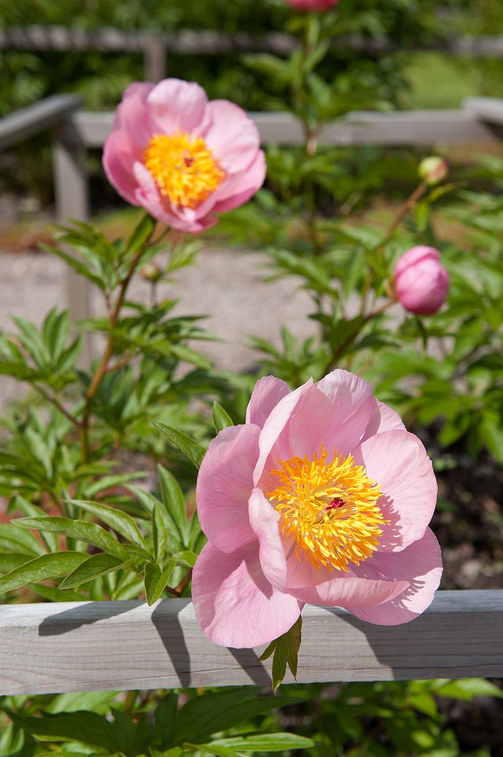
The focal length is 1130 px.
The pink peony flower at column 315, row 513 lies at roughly fifty-three centimetres from the camera.
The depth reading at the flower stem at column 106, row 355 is seventy-seven centimetres.
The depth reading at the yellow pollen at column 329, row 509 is fifty-three centimetres.
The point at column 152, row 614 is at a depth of fifty-five centimetres.
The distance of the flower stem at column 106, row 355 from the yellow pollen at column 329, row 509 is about twenty-nine centimetres.
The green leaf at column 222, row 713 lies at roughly sixty-two centimetres from the camera.
